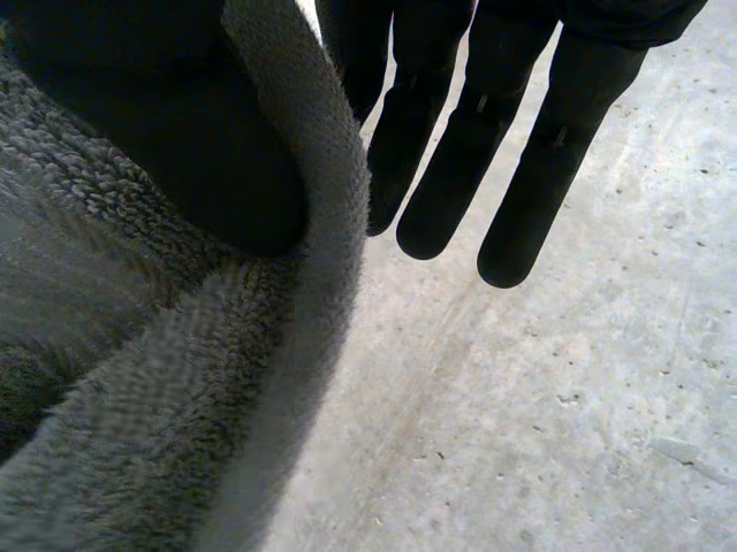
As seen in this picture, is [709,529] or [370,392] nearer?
[709,529]

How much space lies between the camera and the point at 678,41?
76.2 centimetres

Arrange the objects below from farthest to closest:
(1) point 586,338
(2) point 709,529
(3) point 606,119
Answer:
(3) point 606,119 → (1) point 586,338 → (2) point 709,529

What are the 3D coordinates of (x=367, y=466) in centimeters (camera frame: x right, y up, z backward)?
(0.5, -25.9, -60.3)

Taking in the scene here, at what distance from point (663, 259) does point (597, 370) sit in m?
0.183

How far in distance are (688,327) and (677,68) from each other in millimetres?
457

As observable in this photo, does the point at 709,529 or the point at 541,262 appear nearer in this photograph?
the point at 709,529

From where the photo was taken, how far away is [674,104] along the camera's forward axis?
70.9 cm

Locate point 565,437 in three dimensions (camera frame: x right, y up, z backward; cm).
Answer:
(24.3, -20.0, -54.5)

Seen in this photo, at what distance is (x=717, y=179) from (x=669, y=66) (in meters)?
0.244

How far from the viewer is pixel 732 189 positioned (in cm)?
61.7

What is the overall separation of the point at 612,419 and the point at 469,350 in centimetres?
19.0

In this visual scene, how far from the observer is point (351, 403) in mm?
651

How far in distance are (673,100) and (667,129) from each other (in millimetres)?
60

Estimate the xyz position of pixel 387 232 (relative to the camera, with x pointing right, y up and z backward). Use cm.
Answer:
(3.9, 6.7, -77.5)

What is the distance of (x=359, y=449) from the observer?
61.7 cm

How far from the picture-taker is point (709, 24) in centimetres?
75.6

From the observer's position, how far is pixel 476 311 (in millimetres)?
657

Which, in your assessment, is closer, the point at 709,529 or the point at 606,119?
the point at 709,529

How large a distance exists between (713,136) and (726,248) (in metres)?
0.193

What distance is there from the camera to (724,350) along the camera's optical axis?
533mm

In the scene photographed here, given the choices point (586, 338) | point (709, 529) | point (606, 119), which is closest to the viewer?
point (709, 529)

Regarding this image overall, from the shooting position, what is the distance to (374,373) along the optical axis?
66.1 cm
